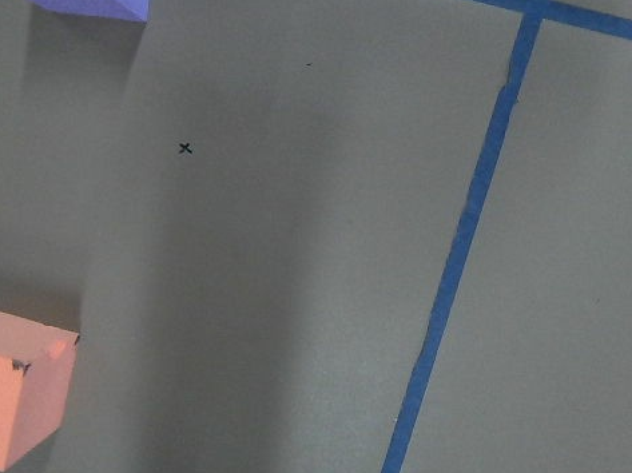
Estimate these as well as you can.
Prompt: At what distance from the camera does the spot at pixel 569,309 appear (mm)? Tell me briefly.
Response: The z-distance from the camera to the spot at pixel 569,309 is 351 millimeters.

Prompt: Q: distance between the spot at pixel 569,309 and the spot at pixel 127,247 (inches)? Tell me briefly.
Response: Straight-line distance, the spot at pixel 569,309 to the spot at pixel 127,247: 10.0 inches.

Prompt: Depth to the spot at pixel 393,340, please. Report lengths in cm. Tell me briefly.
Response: The spot at pixel 393,340 is at a depth of 35.8 centimeters.

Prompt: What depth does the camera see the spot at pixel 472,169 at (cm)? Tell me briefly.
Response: Looking through the camera, the spot at pixel 472,169 is about 34.6 centimeters away.

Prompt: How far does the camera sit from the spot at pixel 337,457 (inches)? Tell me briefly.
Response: From the viewpoint of this photo, the spot at pixel 337,457 is 14.5 inches away.

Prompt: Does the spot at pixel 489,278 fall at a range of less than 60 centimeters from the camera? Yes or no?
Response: Yes.

